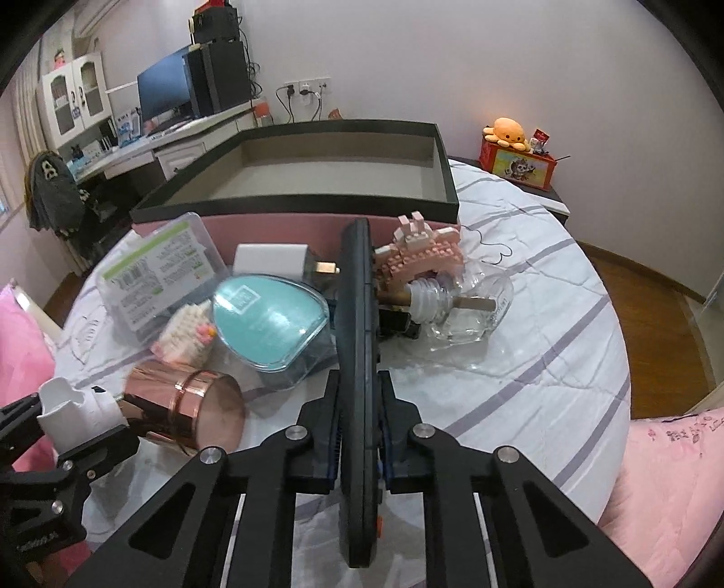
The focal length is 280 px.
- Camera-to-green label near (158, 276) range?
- 148 millimeters
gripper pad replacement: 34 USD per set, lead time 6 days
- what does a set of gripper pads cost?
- A set costs 34 USD.
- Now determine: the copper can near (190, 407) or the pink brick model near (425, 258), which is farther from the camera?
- The pink brick model
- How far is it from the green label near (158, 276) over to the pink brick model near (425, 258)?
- 166 millimeters
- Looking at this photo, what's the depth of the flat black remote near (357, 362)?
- 91 millimeters
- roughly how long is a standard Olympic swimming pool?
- 50 metres
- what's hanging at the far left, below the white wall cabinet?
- It's a dark backpack or bag.
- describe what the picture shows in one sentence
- A black gripper reaches over a round table with a marble-pattern cover, holding assorted items including a teal-lidded container, a copper-coloured can and a large open box, with a desk and monitor behind.
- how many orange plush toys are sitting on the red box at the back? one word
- One
